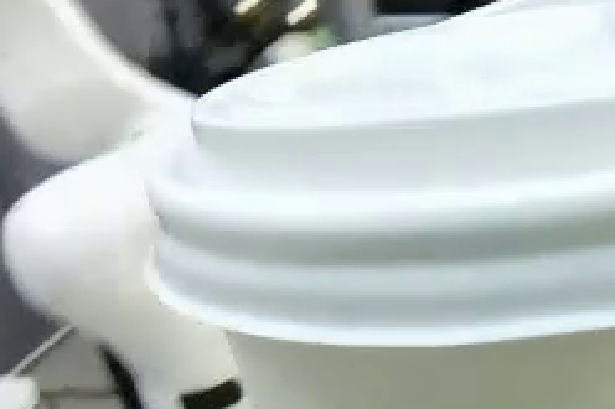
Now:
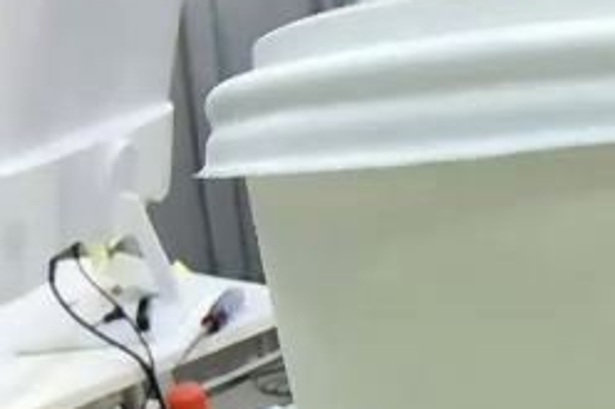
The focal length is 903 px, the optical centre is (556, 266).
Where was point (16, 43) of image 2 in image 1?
out of view
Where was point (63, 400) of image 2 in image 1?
out of view
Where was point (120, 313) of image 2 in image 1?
out of view
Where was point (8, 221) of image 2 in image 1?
out of view
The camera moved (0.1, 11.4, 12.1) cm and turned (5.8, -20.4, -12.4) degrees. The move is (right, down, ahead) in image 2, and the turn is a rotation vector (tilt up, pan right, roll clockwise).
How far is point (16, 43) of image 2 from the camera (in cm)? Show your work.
In image 1: out of view, so can't triangulate
Depth ~ 65.5 cm
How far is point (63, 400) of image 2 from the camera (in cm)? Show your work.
In image 1: out of view, so can't triangulate
Depth ~ 75.7 cm
